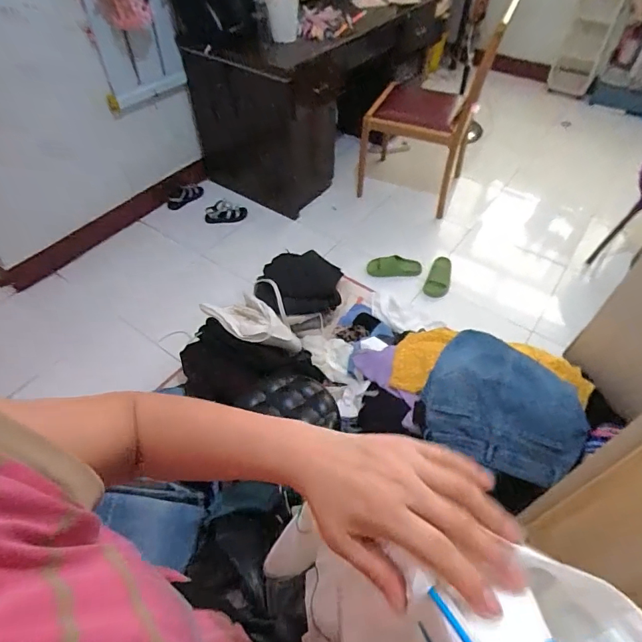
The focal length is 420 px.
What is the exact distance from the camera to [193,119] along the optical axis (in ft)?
6.96

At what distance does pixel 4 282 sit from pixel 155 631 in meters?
2.03

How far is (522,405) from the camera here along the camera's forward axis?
110.2 centimetres

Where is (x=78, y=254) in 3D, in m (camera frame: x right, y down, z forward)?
(-1.194, -0.326, 2.068)

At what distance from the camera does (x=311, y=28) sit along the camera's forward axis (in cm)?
181.6

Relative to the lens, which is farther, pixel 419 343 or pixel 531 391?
pixel 419 343

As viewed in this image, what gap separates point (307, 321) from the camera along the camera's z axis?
1.62 m

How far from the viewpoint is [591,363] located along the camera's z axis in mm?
1154

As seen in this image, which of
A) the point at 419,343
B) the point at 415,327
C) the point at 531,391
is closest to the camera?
the point at 531,391

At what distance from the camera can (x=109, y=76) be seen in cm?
185.2

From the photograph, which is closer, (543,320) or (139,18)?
(139,18)

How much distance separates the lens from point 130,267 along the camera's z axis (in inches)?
79.42

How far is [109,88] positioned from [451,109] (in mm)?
1579

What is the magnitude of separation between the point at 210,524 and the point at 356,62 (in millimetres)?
2127

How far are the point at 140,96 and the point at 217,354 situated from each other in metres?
1.30

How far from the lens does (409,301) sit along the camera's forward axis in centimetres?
187.7

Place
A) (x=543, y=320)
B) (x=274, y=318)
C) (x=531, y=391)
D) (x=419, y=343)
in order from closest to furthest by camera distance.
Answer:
1. (x=531, y=391)
2. (x=419, y=343)
3. (x=274, y=318)
4. (x=543, y=320)

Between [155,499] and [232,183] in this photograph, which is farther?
[232,183]

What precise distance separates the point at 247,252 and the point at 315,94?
0.81 meters

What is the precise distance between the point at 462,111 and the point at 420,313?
104.0 cm

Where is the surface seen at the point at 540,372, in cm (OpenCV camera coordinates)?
(58.1, 13.6, 111.0)

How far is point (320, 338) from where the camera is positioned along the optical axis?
5.505 feet

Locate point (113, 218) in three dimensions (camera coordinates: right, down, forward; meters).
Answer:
(-1.095, -0.538, 2.212)
